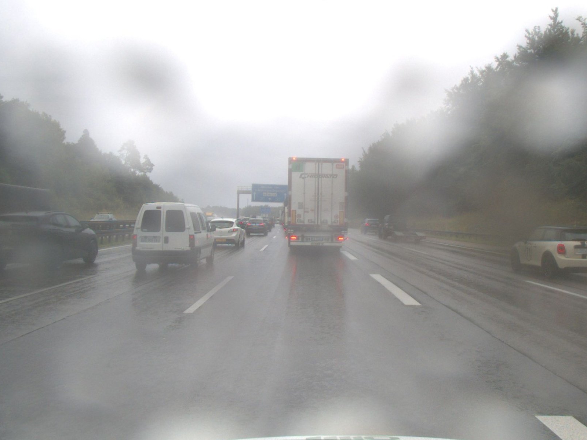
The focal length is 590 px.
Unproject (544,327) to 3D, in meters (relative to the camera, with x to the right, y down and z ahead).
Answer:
(3.59, 1.47, 8.33)

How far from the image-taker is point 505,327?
8.29 meters

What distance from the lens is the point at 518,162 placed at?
54748 millimetres

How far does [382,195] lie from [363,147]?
212 centimetres

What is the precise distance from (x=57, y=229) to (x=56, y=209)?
0.51m

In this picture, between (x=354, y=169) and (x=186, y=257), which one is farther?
(x=354, y=169)

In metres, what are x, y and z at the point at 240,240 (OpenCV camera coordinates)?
(-2.69, 0.99, 30.27)

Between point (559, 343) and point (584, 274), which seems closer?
point (559, 343)

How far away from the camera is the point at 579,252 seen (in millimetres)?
14672

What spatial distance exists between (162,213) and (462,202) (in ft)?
222

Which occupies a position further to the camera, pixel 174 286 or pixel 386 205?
pixel 386 205

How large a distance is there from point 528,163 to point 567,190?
478 cm

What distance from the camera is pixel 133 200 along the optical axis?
16393 millimetres

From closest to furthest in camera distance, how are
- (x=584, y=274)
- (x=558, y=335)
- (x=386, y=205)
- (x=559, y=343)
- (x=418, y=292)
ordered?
(x=559, y=343) → (x=558, y=335) → (x=418, y=292) → (x=584, y=274) → (x=386, y=205)

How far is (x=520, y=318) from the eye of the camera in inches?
361

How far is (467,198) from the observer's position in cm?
7834

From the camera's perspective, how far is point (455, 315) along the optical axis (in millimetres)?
9320

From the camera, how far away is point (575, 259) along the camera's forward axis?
1462 centimetres

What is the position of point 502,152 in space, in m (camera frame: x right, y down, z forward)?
(19.65, -6.01, 54.71)

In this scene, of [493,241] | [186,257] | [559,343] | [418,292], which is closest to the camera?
[559,343]

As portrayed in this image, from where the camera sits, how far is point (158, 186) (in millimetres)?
16398

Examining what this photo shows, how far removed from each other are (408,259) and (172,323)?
25.7 metres

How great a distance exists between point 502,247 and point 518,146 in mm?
16652
